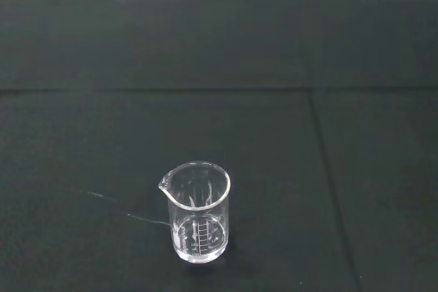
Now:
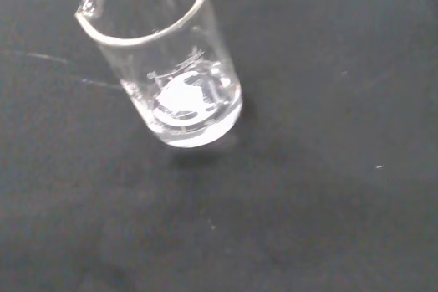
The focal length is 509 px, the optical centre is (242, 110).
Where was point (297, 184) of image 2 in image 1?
[258, 290]
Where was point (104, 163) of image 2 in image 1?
[146, 268]
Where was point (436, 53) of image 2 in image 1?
[330, 225]
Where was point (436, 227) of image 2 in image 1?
out of view
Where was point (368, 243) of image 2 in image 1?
out of view
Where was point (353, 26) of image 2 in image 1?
[288, 202]
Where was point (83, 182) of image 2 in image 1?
[134, 278]
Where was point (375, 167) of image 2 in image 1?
[297, 284]
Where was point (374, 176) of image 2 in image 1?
[297, 289]
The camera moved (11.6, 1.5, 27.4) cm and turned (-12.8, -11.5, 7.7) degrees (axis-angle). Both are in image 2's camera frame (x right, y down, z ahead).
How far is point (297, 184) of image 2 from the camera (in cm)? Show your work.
Same point in image 1: (258, 290)
Lens distortion: small
Without the rotation = (258, 290) rotated by (12.8, 11.5, -7.7) degrees = (375, 163)
Shift in x = 375 - 297 = 78 px
Pixels from centre = 375 - 242 = 133 px
Depth = (focal length · move right - pixels from centre · move ahead) / shift = (509 · 11.6 - 133 · 27.4) / 78 = (5904.4 - 3644.2) / 78 = 2260.2 / 78 = 29.0 cm
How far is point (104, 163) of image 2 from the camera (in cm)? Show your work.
Same point in image 1: (146, 268)
Lens distortion: small
Without the rotation = (146, 268) rotated by (12.8, 11.5, -7.7) degrees = (265, 152)
Shift in x = 265 - 104 = 161 px
Pixels from centre = 265 - 242 = 23 px
Depth = (focal length · move right - pixels from centre · move ahead) / shift = (509 · 11.6 - 23 · 27.4) / 161 = (5904.4 - 630.2) / 161 = 5274.2 / 161 = 32.8 cm
